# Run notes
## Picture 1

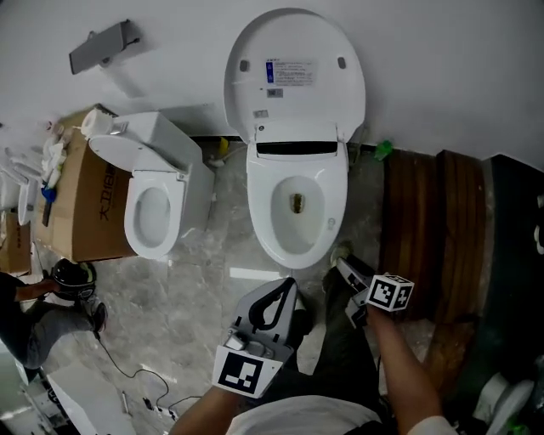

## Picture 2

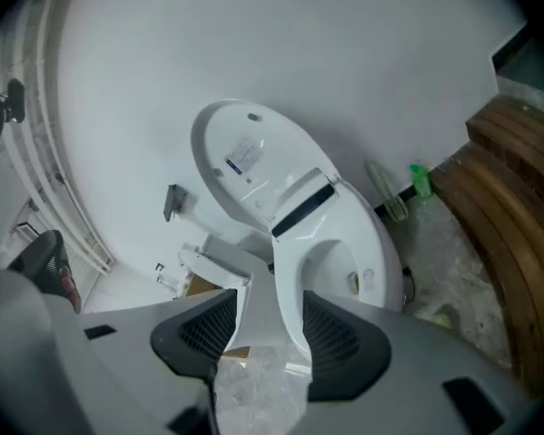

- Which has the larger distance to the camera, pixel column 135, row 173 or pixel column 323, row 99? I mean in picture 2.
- Pixel column 135, row 173.
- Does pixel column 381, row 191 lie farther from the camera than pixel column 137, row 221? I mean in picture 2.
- Nope.
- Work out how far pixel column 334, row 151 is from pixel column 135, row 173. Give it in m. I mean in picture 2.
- 1.171 m.
